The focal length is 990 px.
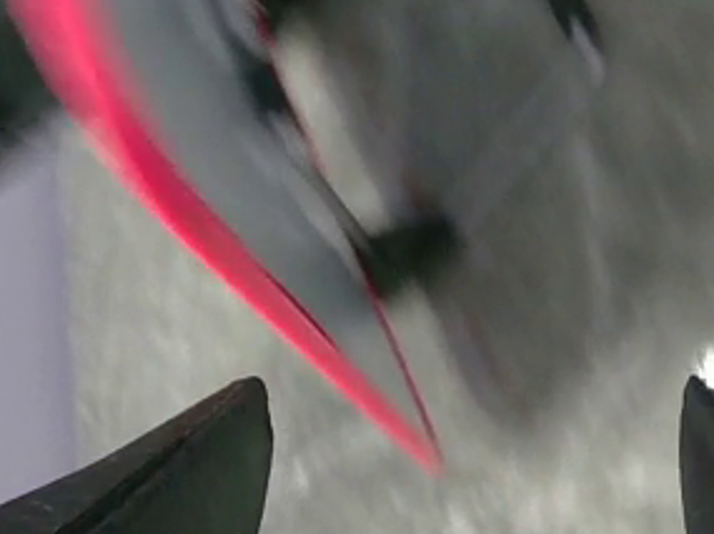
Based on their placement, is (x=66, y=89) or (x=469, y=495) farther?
(x=469, y=495)

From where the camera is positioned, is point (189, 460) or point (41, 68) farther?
point (41, 68)

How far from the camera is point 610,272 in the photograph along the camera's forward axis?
1.050ft

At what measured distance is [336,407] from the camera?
1.592 ft

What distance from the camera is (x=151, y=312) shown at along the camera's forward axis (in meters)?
0.685

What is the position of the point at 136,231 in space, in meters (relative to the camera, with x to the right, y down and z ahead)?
(-0.146, -0.023, 0.692)

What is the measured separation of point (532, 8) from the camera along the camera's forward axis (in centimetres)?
34.0

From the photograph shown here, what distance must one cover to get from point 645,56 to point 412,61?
0.125m

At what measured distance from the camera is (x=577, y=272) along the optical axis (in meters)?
0.333

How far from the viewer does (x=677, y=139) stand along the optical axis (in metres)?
0.291

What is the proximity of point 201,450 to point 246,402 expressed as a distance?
1.9 centimetres

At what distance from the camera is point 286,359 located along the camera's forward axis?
524 millimetres

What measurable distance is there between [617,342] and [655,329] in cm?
1.8

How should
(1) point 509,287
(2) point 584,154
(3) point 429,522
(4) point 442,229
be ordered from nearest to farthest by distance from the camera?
1. (2) point 584,154
2. (1) point 509,287
3. (4) point 442,229
4. (3) point 429,522

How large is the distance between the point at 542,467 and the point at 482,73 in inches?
5.83

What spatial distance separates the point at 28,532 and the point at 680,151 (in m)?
0.242

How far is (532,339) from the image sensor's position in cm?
35.8

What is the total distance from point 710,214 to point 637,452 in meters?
0.086

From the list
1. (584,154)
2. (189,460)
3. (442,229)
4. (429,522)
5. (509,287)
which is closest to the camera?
(189,460)

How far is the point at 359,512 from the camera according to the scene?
0.479 m

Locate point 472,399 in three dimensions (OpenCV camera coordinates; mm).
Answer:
(46, 53, 393)

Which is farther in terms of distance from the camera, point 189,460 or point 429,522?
point 429,522

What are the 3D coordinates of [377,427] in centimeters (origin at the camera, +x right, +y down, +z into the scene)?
(1.0, 7.4, 45.7)
